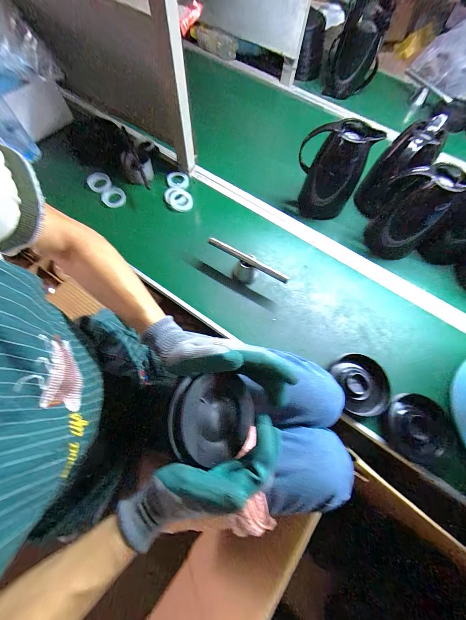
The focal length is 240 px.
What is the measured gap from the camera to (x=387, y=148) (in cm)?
59.3

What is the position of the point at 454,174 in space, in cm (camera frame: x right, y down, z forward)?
(45.8, -28.0, 49.9)

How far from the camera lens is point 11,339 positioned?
20.2 centimetres

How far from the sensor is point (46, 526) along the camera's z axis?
1.016 feet

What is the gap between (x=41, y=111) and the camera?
2.011 ft

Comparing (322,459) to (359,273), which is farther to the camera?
(359,273)

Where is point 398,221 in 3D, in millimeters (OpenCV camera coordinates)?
(409, -218, 596)

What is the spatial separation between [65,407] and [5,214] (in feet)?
0.673

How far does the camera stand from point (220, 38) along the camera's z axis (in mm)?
944

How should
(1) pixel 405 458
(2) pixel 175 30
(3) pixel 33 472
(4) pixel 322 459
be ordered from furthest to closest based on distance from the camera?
(1) pixel 405 458 > (2) pixel 175 30 > (4) pixel 322 459 > (3) pixel 33 472

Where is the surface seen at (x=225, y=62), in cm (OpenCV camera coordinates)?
(-2.8, -96.8, 94.3)

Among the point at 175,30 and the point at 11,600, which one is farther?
the point at 175,30

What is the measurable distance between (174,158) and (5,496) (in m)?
0.796

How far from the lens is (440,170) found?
494 mm

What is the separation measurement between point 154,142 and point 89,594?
0.921 meters

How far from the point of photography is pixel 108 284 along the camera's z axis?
32.2 cm

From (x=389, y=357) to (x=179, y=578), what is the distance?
2.120 feet

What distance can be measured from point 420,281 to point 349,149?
39.3 cm

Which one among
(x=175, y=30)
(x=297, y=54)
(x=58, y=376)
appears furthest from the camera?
(x=297, y=54)

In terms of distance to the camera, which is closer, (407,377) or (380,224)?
(407,377)

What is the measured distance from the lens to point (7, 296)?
0.651 feet

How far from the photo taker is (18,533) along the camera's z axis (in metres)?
0.203

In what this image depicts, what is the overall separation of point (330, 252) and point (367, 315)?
0.190 metres
